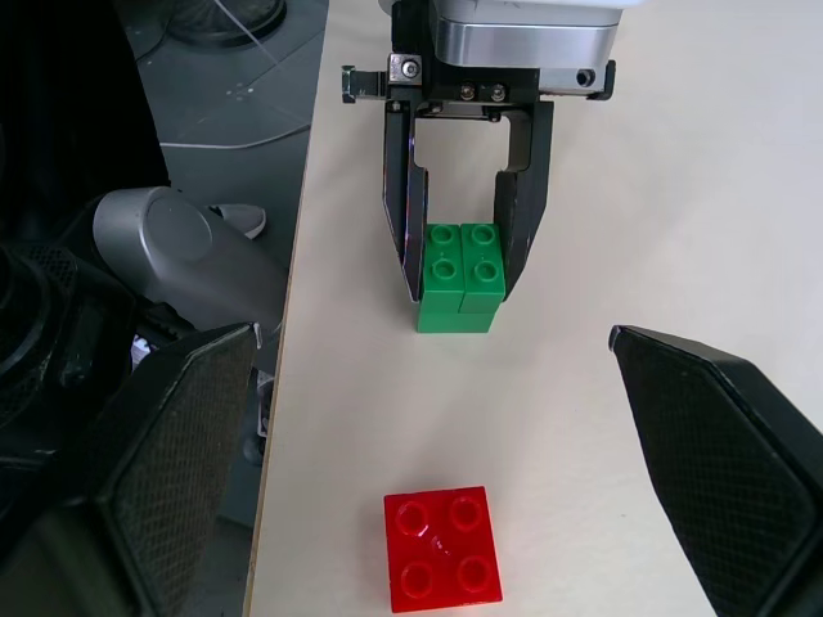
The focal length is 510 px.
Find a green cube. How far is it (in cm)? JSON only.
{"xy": [484, 296], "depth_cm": 19.6}
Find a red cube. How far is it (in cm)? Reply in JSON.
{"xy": [439, 530], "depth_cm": 14.3}
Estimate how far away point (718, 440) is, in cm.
6.9
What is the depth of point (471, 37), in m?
0.129
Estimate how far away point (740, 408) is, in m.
0.067
